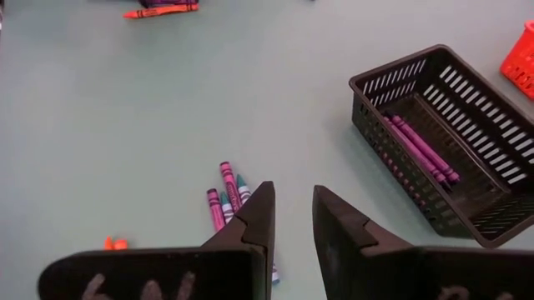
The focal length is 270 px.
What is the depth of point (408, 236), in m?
0.21
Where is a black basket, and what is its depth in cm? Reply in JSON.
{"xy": [427, 87], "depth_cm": 27.0}
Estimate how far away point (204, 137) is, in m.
0.25
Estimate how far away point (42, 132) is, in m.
0.25
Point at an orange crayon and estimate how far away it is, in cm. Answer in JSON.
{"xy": [154, 12], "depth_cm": 33.2}
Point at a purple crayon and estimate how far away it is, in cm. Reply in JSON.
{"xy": [444, 167], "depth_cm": 23.2}
